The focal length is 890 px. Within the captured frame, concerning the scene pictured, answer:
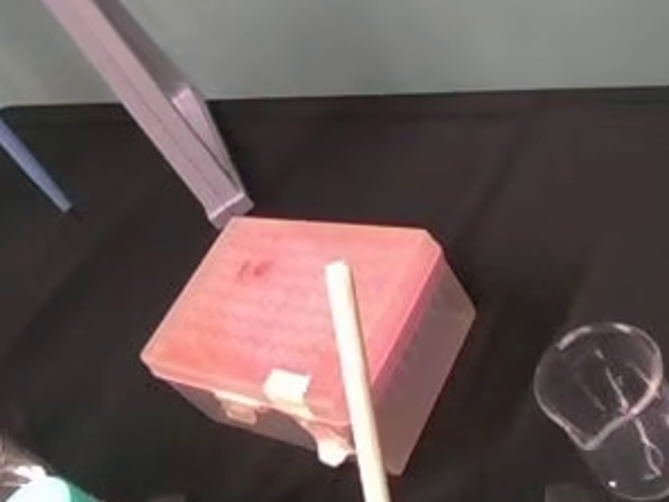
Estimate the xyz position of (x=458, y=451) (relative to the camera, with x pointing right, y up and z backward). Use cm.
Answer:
(4.7, -7.6, -34.4)

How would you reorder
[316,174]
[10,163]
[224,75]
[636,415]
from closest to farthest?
[636,415], [316,174], [10,163], [224,75]

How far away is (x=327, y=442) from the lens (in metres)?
0.347

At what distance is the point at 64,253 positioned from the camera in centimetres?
60.1

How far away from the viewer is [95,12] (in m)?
0.460

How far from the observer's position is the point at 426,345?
1.160 feet

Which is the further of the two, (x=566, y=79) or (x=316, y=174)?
(x=566, y=79)

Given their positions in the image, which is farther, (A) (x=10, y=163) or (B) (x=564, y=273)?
(A) (x=10, y=163)

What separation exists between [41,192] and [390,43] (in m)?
0.415

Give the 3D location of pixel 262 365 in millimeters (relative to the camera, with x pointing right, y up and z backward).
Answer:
(-28, -44, -347)

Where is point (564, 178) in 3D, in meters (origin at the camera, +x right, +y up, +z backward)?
(0.105, 0.033, -0.408)

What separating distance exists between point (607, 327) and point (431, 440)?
0.098 m

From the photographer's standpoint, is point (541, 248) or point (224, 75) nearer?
point (541, 248)

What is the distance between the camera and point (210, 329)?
1.235 feet

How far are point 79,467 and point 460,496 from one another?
0.691ft

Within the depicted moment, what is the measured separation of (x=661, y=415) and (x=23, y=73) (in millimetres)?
1398

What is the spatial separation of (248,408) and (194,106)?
0.307 m

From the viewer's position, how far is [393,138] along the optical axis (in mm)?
495

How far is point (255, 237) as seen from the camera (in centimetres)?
40.0

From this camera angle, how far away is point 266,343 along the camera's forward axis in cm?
35.4

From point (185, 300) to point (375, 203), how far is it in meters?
0.121

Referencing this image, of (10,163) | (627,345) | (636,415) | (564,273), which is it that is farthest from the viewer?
(10,163)

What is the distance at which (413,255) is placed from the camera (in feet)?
1.125
